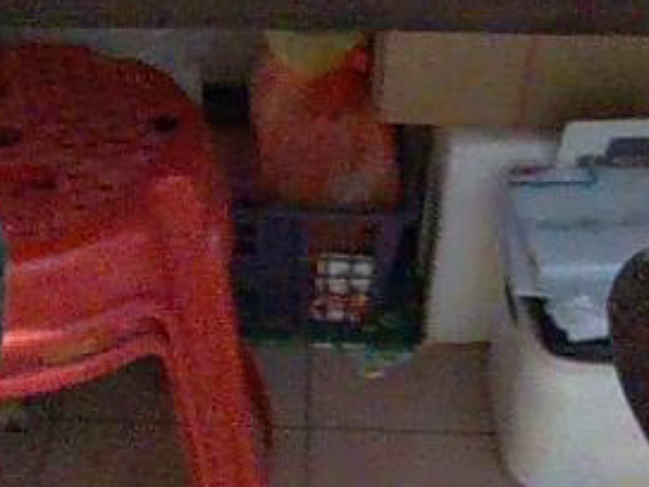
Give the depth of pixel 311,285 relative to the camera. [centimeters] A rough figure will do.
114 cm
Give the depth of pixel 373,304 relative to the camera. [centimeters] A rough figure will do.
116 cm
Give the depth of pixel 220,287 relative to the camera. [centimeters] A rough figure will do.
68 cm
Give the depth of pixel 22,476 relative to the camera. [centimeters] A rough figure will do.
101 cm
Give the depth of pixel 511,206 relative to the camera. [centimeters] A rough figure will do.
95 cm
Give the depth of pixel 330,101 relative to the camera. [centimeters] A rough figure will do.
102 cm
